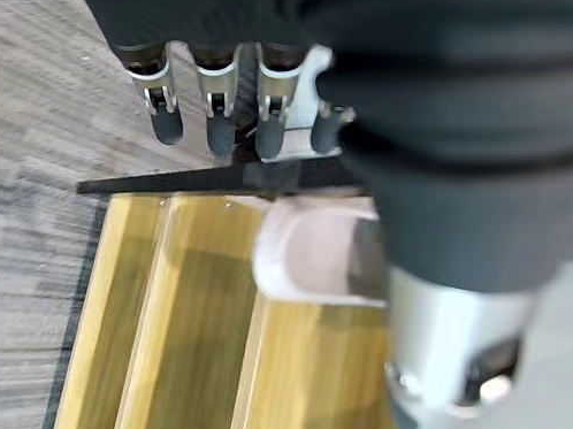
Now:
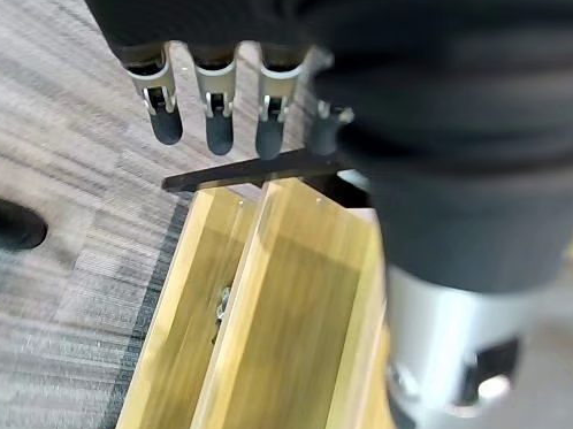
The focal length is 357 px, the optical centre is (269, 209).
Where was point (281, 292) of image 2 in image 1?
[196, 304]
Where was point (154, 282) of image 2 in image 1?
[81, 291]
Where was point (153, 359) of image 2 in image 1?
[82, 373]
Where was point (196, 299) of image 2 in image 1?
[122, 309]
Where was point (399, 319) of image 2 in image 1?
on the gripper
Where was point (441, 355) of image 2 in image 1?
on the gripper
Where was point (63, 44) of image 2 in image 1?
out of view
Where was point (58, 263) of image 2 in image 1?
out of view
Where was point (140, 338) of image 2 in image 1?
[72, 350]
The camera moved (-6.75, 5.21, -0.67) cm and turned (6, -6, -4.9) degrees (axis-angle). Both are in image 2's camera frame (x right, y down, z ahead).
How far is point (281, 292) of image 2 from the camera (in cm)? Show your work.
In image 1: (196, 304)
Lens distortion: small
Corrected for the turn = (196, 304) rotated by (-6, 6, 4.9) degrees = (223, 338)
Disparity in x = 223 - 281 = -58 px
Pixels from centre = 223 - 269 = -46 px
Depth = (focal length × move right - pixels from centre × move ahead) / disparity = (357 × (-6.75) - (-46) × (-0.67)) / (-58) = (-2409.75 - 30.82) / (-58) = -2440.57 / (-58) = 42.1 cm
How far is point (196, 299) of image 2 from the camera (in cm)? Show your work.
In image 1: (122, 309)
Lens distortion: small
Corrected for the turn = (122, 309) rotated by (-6, 6, 4.9) degrees = (151, 334)
Disparity in x = 151 - 196 = -45 px
Pixels from centre = 151 - 269 = -118 px
Depth = (focal length × move right - pixels from centre × move ahead) / disparity = (357 × (-6.75) - (-118) × (-0.67)) / (-45) = (-2409.75 - 79.06) / (-45) = -2488.81 / (-45) = 55.3 cm
